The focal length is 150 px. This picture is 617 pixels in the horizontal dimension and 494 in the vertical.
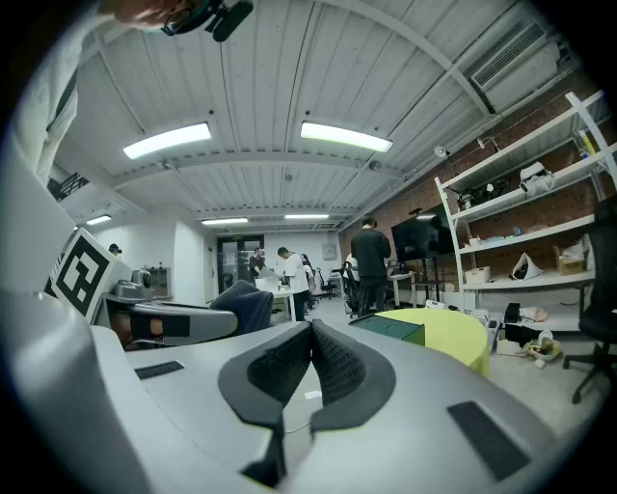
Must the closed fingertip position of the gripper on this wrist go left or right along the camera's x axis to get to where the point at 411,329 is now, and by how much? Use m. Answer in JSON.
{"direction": "right", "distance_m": 0.339}

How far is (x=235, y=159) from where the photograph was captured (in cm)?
194.3

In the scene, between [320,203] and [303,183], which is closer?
[303,183]

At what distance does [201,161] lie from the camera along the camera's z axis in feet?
5.946

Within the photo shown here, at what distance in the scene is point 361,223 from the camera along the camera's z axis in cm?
454.0

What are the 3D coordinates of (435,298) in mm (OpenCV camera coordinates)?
(2237, 879, 2116)

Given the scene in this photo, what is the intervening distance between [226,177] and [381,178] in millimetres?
3368

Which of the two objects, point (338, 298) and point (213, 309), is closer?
point (213, 309)

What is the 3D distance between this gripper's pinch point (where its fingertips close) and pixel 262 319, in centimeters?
8.0

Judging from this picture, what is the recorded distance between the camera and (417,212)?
2.224 metres

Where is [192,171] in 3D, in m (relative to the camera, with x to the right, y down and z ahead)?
(-2.280, -1.503, 2.090)

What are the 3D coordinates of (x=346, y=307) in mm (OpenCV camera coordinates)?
(899, 1504, 3647)

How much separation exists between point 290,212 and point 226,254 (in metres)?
2.981

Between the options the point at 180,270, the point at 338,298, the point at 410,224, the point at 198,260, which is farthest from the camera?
the point at 338,298

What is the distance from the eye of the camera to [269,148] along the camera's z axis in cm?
201.6

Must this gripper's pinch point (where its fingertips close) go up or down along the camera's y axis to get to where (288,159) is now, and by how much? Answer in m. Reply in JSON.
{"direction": "up", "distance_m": 1.540}

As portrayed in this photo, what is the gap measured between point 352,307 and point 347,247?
267.8 cm

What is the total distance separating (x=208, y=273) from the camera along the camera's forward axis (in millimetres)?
4297

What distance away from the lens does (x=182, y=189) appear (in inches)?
97.12

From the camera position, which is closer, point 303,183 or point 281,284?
point 281,284

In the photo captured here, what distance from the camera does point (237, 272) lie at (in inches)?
194.88

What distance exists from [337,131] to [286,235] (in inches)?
172.18

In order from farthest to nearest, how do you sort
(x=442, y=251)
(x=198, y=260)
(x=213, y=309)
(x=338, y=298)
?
(x=338, y=298), (x=198, y=260), (x=442, y=251), (x=213, y=309)

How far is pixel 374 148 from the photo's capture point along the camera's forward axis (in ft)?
5.576

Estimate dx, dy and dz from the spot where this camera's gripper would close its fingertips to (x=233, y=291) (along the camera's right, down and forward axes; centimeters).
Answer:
(-8.8, -0.3, 5.3)

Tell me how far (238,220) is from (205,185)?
50.81 inches

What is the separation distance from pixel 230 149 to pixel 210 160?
38.2 centimetres
